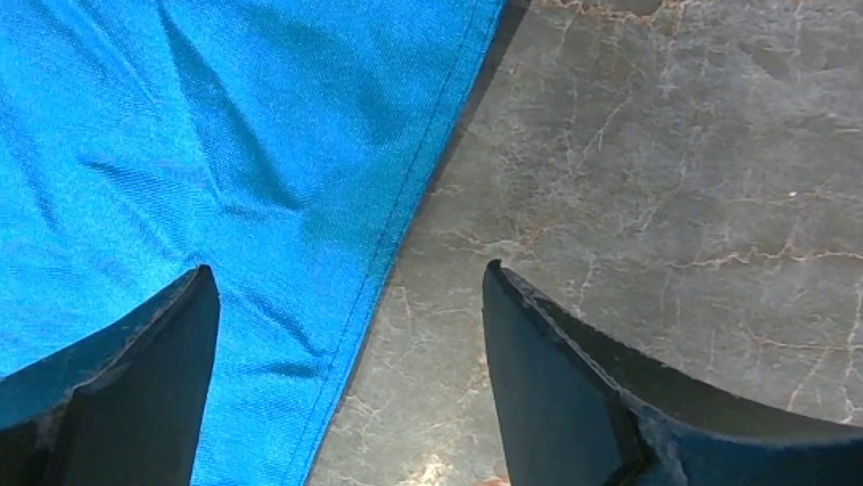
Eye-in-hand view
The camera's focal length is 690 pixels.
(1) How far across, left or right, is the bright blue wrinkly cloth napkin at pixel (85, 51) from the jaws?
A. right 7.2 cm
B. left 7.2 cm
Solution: B.
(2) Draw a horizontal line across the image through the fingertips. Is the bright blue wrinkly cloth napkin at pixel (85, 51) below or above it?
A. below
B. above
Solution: B.
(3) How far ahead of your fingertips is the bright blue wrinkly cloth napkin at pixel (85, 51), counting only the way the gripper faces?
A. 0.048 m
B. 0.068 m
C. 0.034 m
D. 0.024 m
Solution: B.
